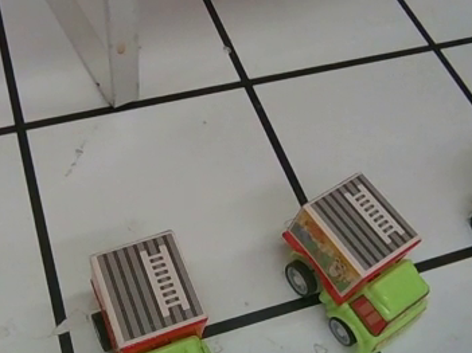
To hold on to the striped-top vehicle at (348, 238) for as long as possible while panning, which way should the camera go, right or left?
Answer:
right
If the frame stays fixed, which way must the picture move to put the striped-top vehicle in the centre, right or left?
Answer:
left
